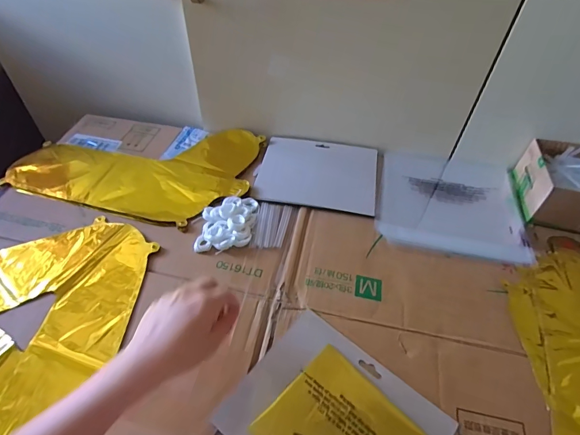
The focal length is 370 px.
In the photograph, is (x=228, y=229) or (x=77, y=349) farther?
(x=228, y=229)

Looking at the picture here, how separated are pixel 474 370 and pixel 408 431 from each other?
106 millimetres

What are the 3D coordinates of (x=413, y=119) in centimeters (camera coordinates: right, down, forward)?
(22.8, -18.3, 70.0)

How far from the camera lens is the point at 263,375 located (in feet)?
1.31

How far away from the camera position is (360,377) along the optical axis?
402mm

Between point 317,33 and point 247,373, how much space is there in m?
0.57

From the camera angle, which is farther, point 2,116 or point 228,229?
point 2,116

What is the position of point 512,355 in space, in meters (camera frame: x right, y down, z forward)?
(0.248, 0.155, 0.422)

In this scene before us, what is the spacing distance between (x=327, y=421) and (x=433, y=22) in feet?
2.10

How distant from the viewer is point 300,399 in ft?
1.23

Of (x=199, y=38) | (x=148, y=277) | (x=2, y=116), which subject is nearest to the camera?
(x=148, y=277)

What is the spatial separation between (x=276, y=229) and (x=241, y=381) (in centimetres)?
21.9

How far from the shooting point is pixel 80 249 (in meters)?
0.49

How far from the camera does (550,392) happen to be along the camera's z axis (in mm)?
403

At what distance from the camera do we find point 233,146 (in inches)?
25.61

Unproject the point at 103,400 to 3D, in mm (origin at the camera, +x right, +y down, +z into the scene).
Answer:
(-149, 145, 282)

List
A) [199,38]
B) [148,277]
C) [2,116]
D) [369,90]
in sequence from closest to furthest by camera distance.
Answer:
1. [148,277]
2. [199,38]
3. [369,90]
4. [2,116]

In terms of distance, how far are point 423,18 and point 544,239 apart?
40.9 centimetres

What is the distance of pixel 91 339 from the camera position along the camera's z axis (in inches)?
16.37

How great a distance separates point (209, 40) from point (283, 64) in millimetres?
140

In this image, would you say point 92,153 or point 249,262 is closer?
point 249,262

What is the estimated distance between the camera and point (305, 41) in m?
0.66

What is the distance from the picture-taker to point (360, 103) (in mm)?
711
